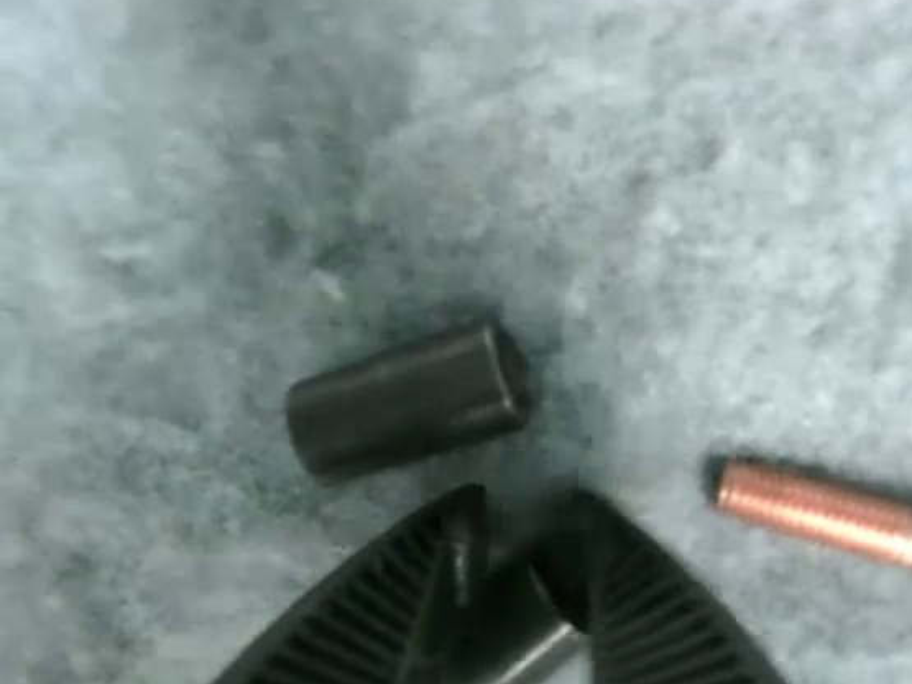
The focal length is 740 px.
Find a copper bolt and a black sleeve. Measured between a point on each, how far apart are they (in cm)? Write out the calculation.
Copper bolt: at (873, 520), depth ~ 12.4 cm
Black sleeve: at (408, 398), depth ~ 12.7 cm
Difference in the image plane ~ 8.1 cm
Depth difference = 12.7 - 12.4 = 0.3 cm
Distance = sqrt(difference in the image plane**2 + depth difference**2) = sqrt(8.1**2 + 0.3**2) = 8.1 cm
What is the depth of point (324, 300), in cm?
14.1
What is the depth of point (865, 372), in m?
0.129
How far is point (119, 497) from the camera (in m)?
0.149
